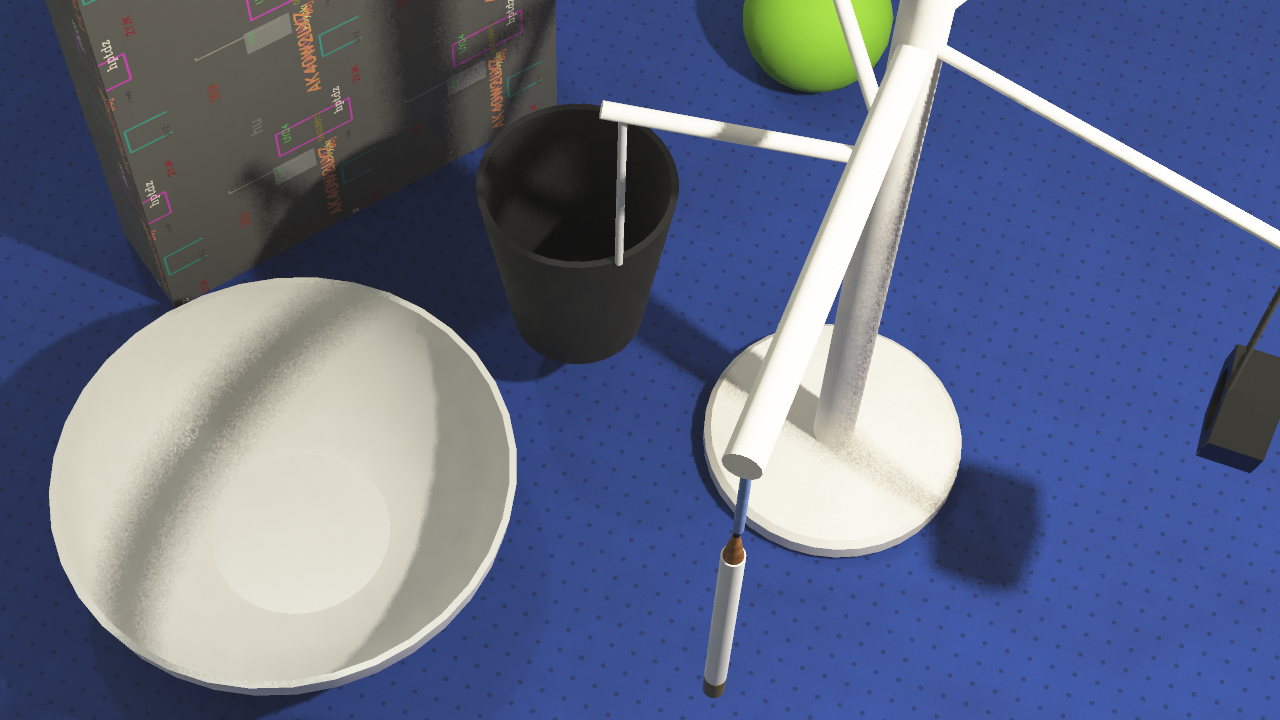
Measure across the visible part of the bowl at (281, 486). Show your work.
Physical size ≈ 19.6 cm
Opposite edges: (49, 492), (515, 480)
Size in pixels = √((515 - 49)² + (492 - 480)²) = 466 px
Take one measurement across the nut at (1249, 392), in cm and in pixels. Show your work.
Physical size ≈ 4.3 cm
Opposite edges: (1226, 465), (1263, 352)
Size in pixels = √((1263 - 1226)² + (465 - 352)²) = 119 px
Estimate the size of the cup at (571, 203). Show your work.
Physical size ≈ 11.1 cm
Opposite edges: (529, 345), (599, 111)
Size in pixels = √((599 - 529)² + (345 - 111)²) = 244 px
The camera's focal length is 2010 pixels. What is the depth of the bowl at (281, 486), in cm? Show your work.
Distance = focal length · physical size / size in pixels = 2010 · 19.6 / 466 = 84.5 cm
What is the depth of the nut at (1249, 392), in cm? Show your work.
Distance = focal length · physical size / size in pixels = 2010 · 4.3 / 119 = 72.6 cm
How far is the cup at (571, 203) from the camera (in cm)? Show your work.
Distance = focal length · physical size / size in pixels = 2010 · 11.1 / 244 = 91.4 cm
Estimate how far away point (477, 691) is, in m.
0.871
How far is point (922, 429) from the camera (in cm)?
92.8
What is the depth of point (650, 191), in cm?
87.0
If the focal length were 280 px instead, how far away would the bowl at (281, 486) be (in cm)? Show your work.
Distance = focal length · physical size / size in pixels = 280 · 19.6 / 466 = 11.8 cm
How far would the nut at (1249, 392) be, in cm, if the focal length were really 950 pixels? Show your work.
Distance = focal length · physical size / size in pixels = 950 · 4.3 / 119 = 34.3 cm
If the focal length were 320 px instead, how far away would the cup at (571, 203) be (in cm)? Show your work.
Distance = focal length · physical size / size in pixels = 320 · 11.1 / 244 = 14.6 cm
